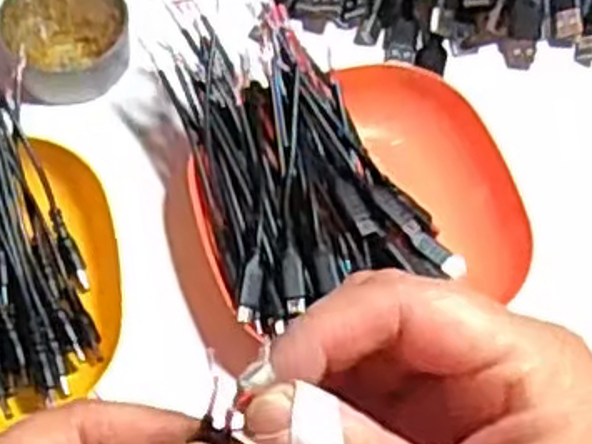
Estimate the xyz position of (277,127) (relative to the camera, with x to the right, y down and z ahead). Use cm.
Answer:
(-0.9, -4.2, 47.0)

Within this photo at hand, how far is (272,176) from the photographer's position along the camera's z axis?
18.16 inches

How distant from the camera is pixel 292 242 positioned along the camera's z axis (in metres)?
0.448

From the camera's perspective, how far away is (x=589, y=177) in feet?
1.770

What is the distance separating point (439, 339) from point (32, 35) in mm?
339

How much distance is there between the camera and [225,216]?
0.456m

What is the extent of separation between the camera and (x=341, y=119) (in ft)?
1.572

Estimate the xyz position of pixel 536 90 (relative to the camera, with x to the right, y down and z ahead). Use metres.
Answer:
(0.120, -0.066, 0.539)

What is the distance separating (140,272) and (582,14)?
25.5 centimetres

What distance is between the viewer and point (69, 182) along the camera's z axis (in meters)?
0.465

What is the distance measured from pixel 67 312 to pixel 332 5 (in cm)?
20.7

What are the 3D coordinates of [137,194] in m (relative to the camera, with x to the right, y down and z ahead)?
(-0.075, -0.013, 0.490)

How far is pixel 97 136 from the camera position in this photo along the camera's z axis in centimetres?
50.1

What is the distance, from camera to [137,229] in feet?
1.582

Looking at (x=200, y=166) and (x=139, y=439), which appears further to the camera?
(x=200, y=166)

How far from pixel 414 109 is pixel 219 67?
0.320 ft

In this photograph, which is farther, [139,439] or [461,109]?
[461,109]

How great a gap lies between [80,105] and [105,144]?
0.025 m

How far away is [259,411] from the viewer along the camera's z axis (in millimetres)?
238

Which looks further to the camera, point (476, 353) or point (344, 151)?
point (344, 151)

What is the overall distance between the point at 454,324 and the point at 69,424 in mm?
98
